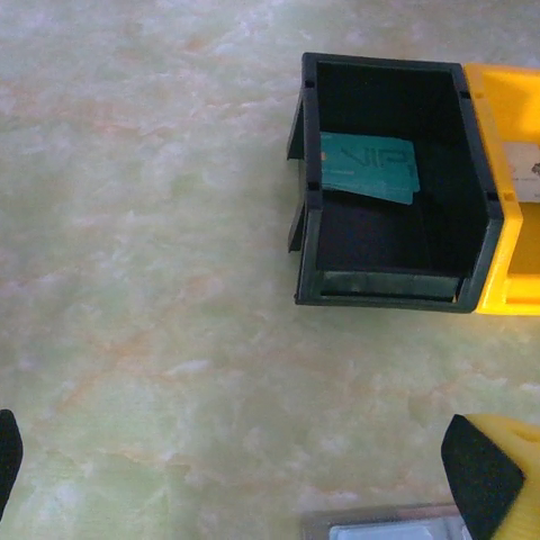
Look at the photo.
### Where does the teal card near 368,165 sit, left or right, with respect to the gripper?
Right.

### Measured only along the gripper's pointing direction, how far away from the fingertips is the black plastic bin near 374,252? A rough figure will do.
233 millimeters.

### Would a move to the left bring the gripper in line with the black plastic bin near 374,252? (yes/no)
No.

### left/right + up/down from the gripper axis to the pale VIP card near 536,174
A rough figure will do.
Right: 250 millimeters / down: 36 millimeters.

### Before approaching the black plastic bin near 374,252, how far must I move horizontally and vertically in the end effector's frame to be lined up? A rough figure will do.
Right: 106 millimeters / down: 80 millimeters.

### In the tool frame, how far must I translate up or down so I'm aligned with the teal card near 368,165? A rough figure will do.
Down: 30 millimeters.

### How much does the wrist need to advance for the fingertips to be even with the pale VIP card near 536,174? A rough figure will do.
292 millimeters.

